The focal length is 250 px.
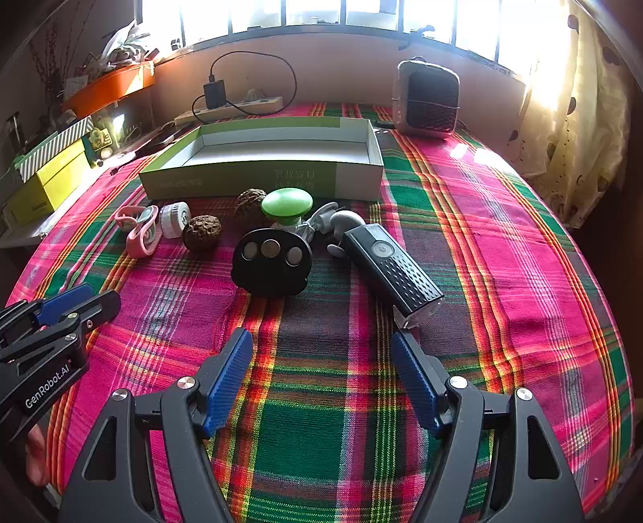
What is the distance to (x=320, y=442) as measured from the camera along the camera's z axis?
0.294ft

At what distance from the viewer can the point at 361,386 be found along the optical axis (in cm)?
10.8

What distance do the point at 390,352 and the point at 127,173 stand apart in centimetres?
43.7

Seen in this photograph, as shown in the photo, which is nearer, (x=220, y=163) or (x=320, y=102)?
(x=220, y=163)

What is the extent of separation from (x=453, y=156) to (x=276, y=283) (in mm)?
327

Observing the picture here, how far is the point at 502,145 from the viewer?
1.706 feet

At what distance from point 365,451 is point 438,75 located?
0.449 m

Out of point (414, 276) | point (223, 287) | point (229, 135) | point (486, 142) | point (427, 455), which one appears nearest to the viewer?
point (427, 455)

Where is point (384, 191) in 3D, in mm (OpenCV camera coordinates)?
(60, -74, 218)

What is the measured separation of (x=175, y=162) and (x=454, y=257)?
0.320 meters

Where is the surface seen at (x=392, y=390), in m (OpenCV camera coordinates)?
(0.035, 0.058, 0.105)

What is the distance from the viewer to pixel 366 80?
466 millimetres

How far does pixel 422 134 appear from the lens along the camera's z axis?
340mm

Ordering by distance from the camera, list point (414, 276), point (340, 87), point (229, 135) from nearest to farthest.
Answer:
point (414, 276) → point (229, 135) → point (340, 87)

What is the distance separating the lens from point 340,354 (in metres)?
0.119

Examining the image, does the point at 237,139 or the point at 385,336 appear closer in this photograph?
the point at 385,336

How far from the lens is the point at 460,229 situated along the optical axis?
0.184m

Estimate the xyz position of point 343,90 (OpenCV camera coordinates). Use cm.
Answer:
(5.8, -44.3, 49.3)

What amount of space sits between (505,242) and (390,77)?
52.1 cm

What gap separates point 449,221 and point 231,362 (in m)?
0.197

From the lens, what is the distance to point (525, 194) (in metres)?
0.247

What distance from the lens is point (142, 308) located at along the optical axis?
0.438 ft

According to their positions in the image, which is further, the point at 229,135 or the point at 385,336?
the point at 229,135
